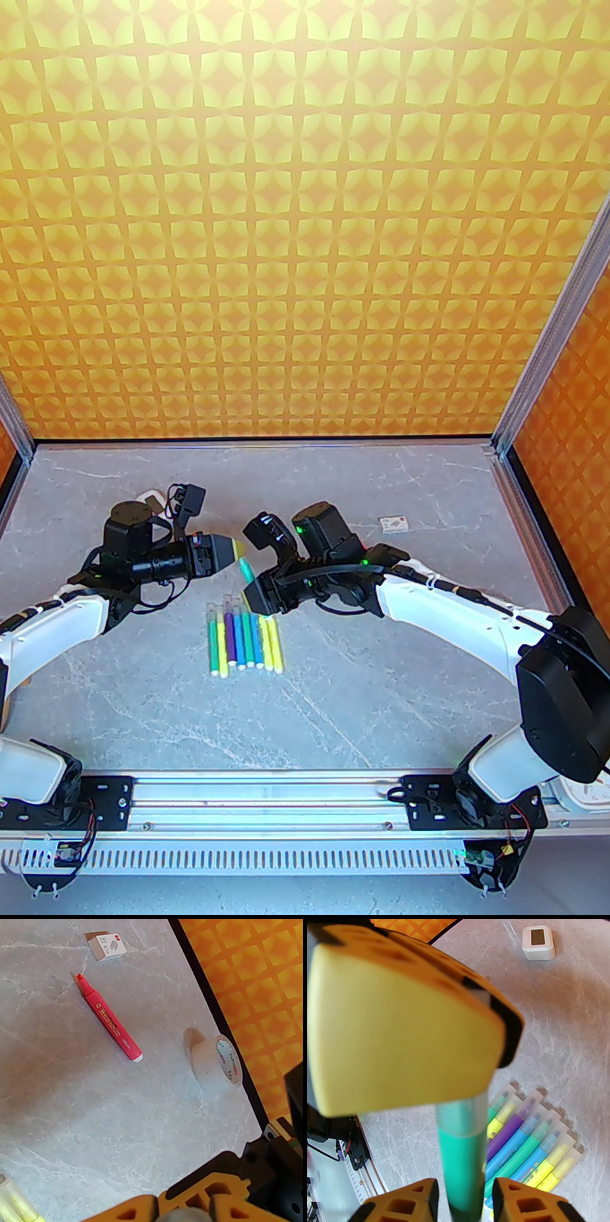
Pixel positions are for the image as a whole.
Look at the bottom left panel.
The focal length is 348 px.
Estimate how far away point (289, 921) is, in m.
0.652
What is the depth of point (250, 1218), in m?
0.073
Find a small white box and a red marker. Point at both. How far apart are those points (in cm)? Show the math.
Small white box: pixel (107, 945), depth ≈ 42.5 cm
Red marker: pixel (109, 1017), depth ≈ 38.2 cm
Offset across the image ≈ 9.5 cm
Depth offset = 42.5 - 38.2 = 4.3 cm
Straight-line distance = sqrt(offset across the image^2 + depth offset^2) = sqrt(9.5^2 + 4.3^2) = 10.4 cm
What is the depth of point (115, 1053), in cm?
39.1
